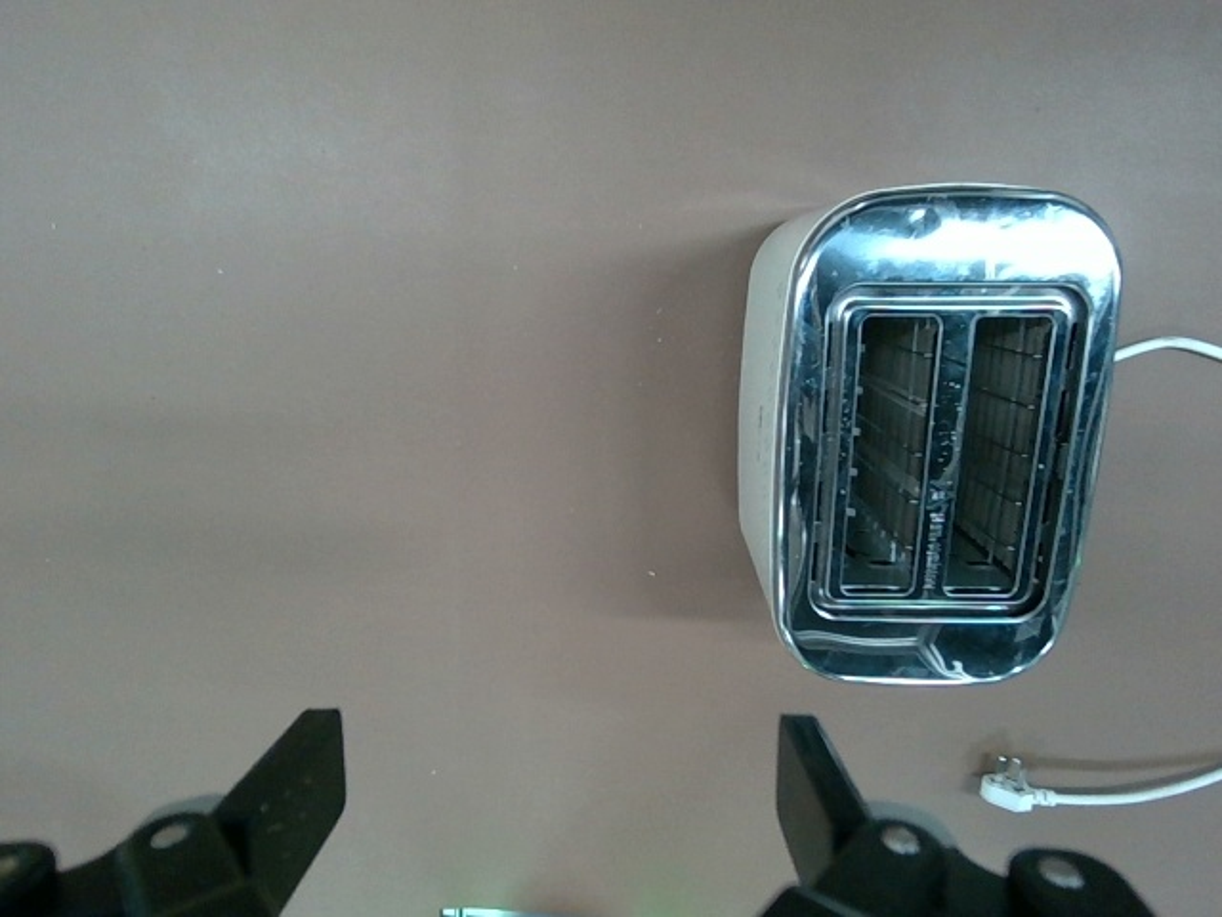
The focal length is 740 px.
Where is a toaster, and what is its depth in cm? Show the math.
Pixel: (936, 488)
Endpoints: (979, 184), (979, 682)
Size in the image = 682 - 184 = 498 px
Actual size ≈ 24.6 cm
Depth = focal length * actual size / size in the image = 740 * 24.6 / 498 = 36.6 cm
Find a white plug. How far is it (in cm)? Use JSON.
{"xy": [1009, 784], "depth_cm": 58.7}
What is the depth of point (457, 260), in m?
0.514
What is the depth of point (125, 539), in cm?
57.7
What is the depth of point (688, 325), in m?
0.520
